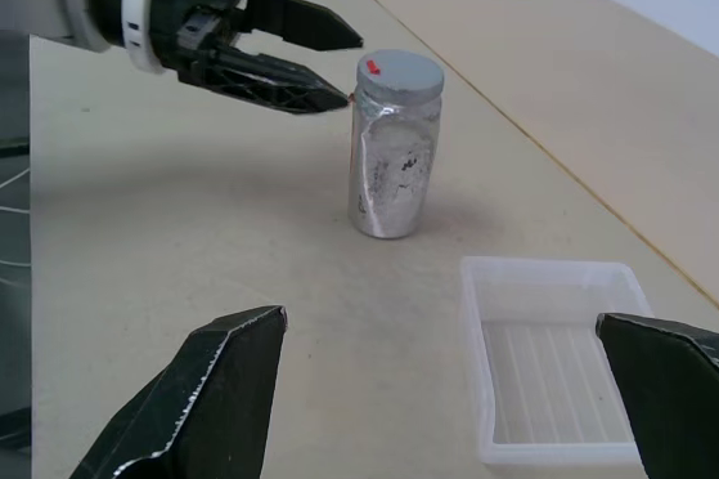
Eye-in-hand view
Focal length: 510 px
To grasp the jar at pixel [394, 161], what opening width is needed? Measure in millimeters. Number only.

51

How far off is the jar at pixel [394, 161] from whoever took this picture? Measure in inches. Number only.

11.9

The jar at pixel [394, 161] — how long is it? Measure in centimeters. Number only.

11.4

